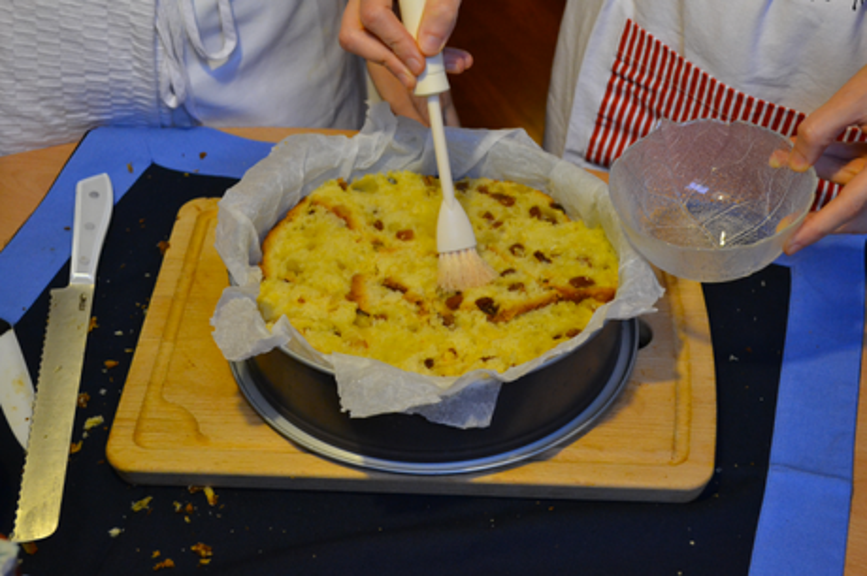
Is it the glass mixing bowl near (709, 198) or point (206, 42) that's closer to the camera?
glass mixing bowl near (709, 198)
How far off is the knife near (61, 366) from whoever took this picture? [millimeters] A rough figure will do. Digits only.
762
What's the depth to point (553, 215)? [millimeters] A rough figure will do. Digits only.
844
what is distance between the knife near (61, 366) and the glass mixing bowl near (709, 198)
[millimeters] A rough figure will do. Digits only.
457
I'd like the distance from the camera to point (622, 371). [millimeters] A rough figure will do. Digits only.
770
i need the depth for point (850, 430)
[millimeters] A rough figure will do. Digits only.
751
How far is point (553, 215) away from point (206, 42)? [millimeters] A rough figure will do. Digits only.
331
